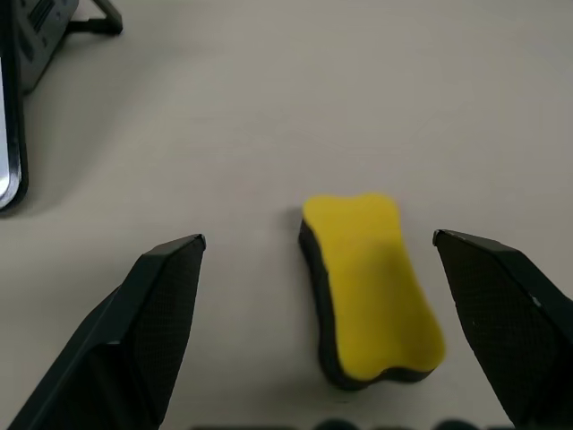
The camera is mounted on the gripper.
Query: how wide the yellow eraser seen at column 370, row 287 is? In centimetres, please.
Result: 3.5 cm
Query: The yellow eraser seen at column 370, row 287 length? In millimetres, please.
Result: 66 mm
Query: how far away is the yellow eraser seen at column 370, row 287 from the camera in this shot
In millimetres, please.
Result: 114 mm
